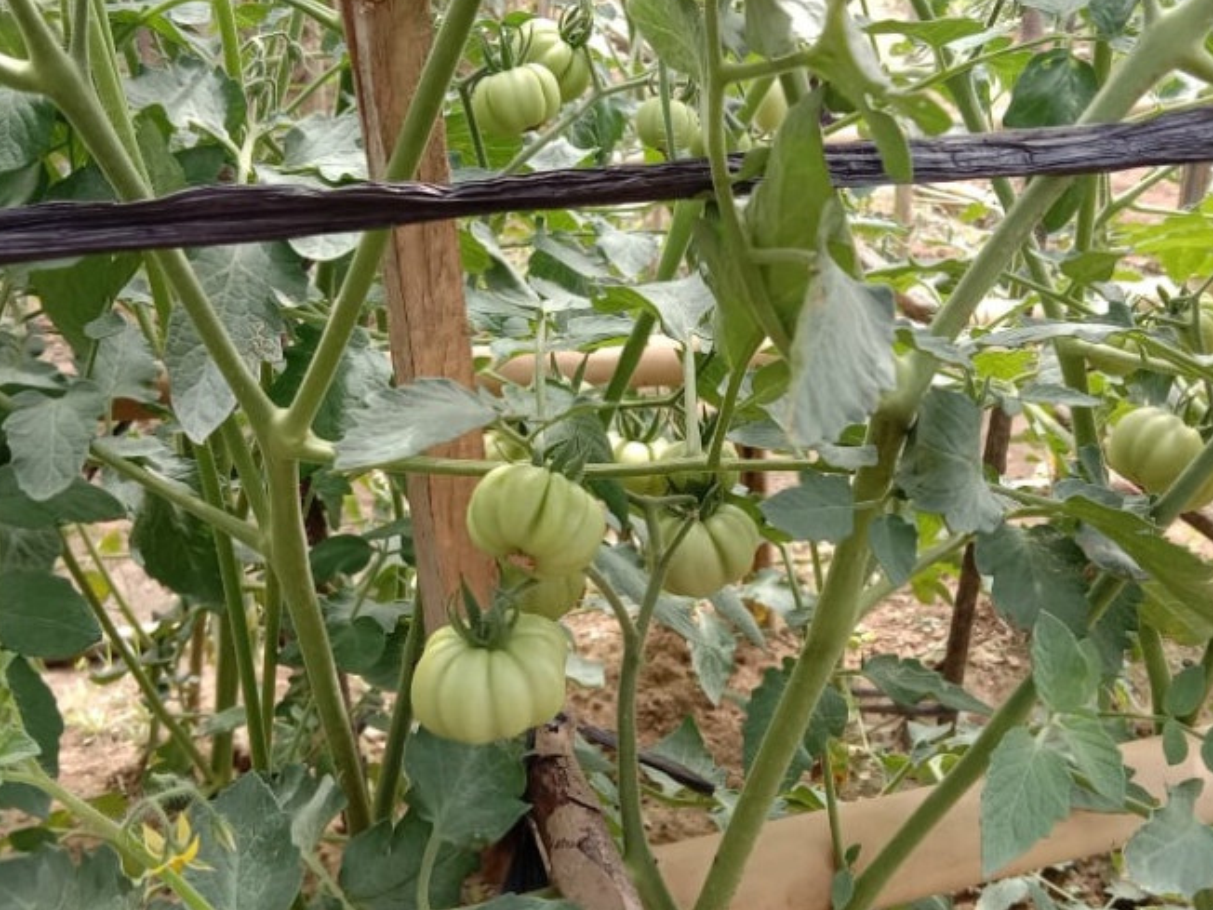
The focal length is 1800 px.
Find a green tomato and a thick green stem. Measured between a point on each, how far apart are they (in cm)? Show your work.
Green tomato: at (490, 682), depth ≈ 72.0 cm
Thick green stem: at (426, 101), depth ≈ 66.2 cm
Offset in the image plane ≈ 22.6 cm
Depth offset = 72.0 - 66.2 = 5.8 cm
Total distance = √(offset in the image plane² + depth offset²) = √(22.6² + 5.8²) = 23.3 cm
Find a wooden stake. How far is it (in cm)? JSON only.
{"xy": [417, 257], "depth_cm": 76.1}
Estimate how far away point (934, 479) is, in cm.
71.1
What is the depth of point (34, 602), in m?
0.747
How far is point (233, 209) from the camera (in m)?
0.623
